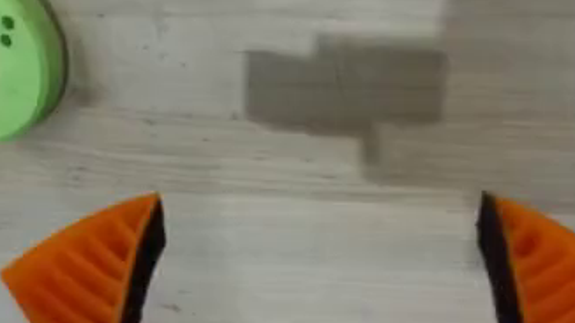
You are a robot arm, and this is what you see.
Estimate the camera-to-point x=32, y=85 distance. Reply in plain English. The camera sees point x=32, y=85 at a depth of 31.7 cm.
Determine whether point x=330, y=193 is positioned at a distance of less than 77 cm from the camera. Yep.
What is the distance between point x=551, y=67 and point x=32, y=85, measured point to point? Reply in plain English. The distance from point x=551, y=67 to point x=32, y=85 is 24.2 cm.
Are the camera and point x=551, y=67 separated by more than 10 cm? Yep.
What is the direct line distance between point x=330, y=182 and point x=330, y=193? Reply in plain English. As the crow flies, point x=330, y=182 to point x=330, y=193 is 0.6 cm.
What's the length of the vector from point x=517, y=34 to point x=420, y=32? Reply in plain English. The distance from point x=517, y=34 to point x=420, y=32 is 4.2 cm.
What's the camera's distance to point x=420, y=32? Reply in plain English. The camera is separated from point x=420, y=32 by 29.1 cm.
